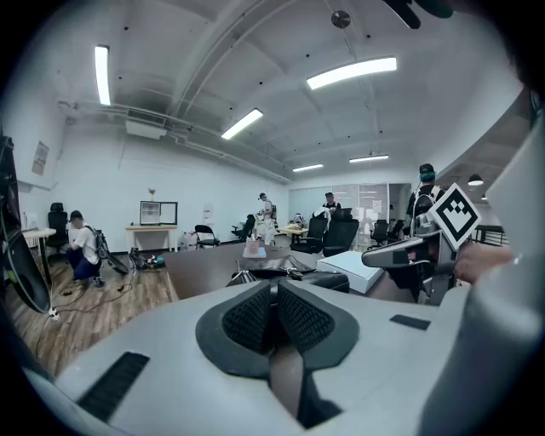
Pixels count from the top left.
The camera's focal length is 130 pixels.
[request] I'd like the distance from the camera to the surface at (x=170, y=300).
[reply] Approx. 111 centimetres
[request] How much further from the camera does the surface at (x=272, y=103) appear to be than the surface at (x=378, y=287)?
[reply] Approx. 209 centimetres
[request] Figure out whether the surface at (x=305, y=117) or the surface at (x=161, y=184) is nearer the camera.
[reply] The surface at (x=161, y=184)
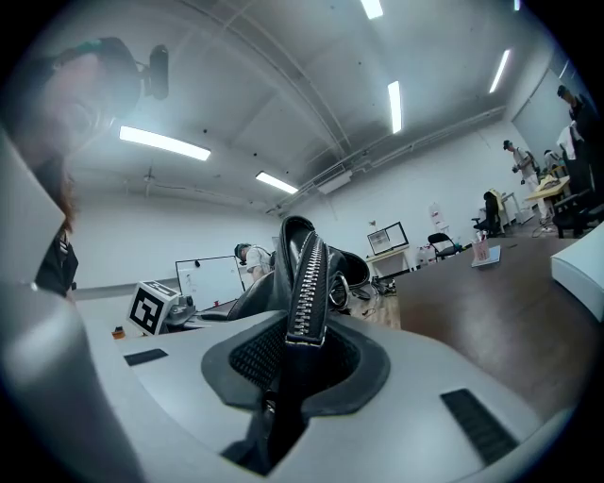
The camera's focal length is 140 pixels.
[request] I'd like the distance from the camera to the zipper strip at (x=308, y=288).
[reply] Approx. 8 centimetres
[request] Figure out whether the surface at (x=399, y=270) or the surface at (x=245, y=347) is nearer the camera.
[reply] The surface at (x=245, y=347)
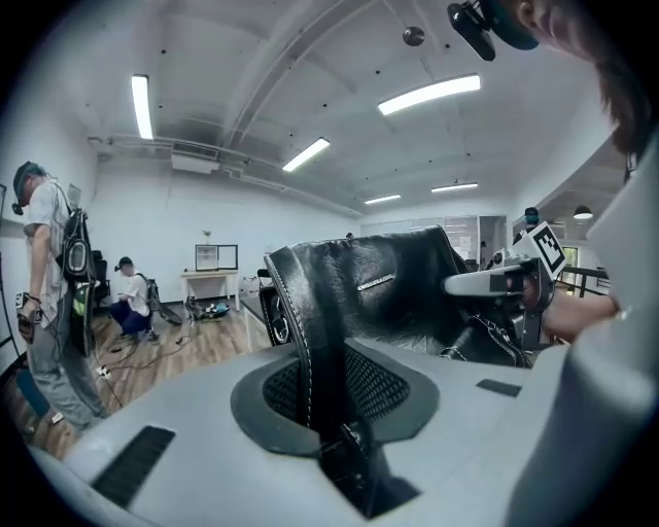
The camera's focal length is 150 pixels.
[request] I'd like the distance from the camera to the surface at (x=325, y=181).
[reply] Approx. 439 centimetres
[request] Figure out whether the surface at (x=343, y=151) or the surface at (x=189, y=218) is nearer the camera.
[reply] The surface at (x=189, y=218)
